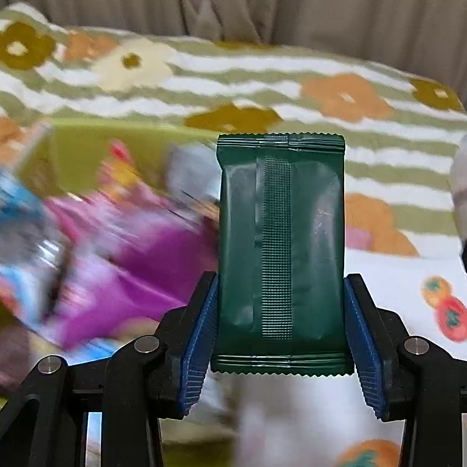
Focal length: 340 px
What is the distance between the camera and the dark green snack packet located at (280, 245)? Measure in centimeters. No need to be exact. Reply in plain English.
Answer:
The range from the camera to the dark green snack packet located at (280, 245) is 11cm.
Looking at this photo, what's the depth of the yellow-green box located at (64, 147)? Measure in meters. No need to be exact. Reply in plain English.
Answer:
The camera sees the yellow-green box located at (64, 147) at a depth of 0.29m.
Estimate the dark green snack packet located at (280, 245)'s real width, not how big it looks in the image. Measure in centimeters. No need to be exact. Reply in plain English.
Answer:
The dark green snack packet located at (280, 245) is approximately 4cm in width.
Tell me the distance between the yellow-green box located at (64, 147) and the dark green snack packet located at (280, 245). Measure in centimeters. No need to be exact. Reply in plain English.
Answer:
The distance of the yellow-green box located at (64, 147) from the dark green snack packet located at (280, 245) is about 29cm.
